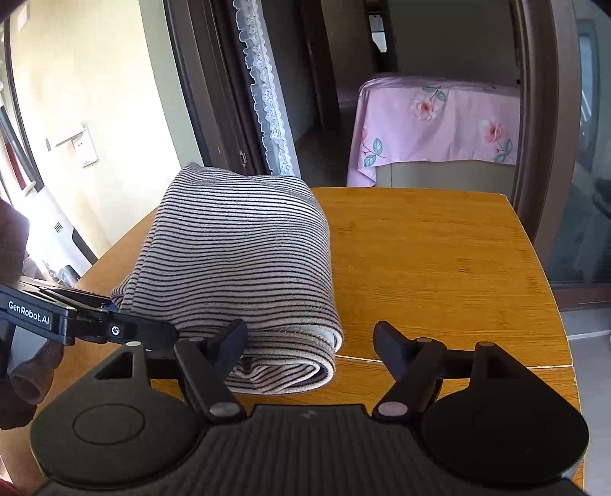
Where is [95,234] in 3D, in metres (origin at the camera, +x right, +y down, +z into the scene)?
(-0.780, -0.090, 0.823)

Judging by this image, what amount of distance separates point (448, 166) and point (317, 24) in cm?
284.1

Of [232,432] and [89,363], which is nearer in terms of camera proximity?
[232,432]

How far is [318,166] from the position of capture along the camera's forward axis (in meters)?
1.923

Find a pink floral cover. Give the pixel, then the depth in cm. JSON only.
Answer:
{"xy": [439, 122], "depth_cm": 96.6}

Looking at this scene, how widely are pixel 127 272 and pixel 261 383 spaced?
28.8cm

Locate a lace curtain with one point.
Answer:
(264, 95)

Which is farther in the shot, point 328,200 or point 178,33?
point 178,33

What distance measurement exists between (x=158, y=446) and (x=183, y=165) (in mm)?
656

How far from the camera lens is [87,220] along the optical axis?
786 mm

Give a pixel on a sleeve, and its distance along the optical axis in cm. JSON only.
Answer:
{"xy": [245, 254], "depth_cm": 15.7}

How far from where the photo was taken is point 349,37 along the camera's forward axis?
3.058 meters

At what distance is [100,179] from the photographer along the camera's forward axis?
654 mm

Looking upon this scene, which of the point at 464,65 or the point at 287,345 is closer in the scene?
the point at 287,345

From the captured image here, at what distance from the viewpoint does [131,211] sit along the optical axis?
700 millimetres

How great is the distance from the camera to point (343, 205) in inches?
14.27

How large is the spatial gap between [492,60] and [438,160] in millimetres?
2463

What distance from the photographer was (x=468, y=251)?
0.256m

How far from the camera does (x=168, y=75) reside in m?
0.482

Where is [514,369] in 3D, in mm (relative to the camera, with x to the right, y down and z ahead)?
(59, 32, 62)
